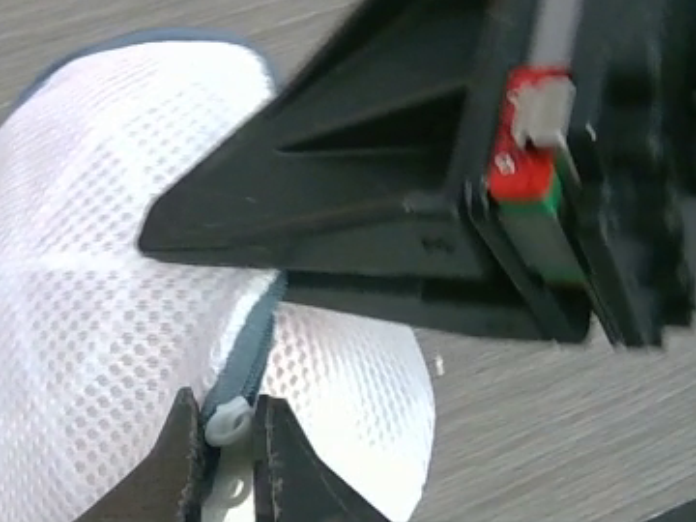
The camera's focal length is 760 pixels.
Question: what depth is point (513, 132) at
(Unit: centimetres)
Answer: 10.8 centimetres

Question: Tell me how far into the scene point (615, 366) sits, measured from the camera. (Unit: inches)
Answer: 14.4 inches

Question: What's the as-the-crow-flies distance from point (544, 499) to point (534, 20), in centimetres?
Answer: 26.7 centimetres

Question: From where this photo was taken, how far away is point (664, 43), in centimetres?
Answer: 10.9 centimetres

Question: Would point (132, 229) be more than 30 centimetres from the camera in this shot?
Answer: no

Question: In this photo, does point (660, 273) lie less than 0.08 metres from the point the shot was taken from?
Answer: no

